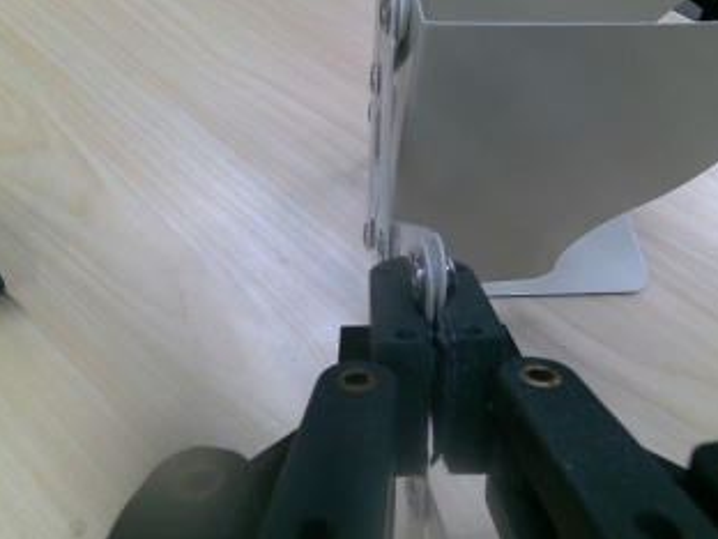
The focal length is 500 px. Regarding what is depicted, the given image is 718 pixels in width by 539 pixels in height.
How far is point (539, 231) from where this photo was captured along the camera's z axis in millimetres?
171

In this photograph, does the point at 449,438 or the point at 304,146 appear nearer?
the point at 449,438

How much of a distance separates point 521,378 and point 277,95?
0.863ft

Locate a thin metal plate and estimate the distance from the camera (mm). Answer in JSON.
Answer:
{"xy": [426, 275], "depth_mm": 93}

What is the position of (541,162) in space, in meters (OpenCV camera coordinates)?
(0.048, -0.028, 0.130)

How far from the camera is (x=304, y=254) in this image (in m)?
0.252

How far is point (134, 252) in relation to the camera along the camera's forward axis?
252mm

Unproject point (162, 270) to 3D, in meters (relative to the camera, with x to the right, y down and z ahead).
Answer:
(-0.096, 0.001, 0.247)

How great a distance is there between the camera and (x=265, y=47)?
0.311 meters

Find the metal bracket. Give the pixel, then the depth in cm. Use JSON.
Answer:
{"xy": [564, 132], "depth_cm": 11.5}

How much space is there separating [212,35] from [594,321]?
0.279 metres

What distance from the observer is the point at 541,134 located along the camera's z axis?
11.6 cm

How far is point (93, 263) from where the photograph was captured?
0.816 ft

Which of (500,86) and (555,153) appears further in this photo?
(555,153)

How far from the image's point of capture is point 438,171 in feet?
0.435

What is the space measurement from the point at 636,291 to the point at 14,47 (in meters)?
0.384

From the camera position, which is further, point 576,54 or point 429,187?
point 429,187

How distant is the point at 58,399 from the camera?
8.70 inches

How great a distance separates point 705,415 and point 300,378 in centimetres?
18.3
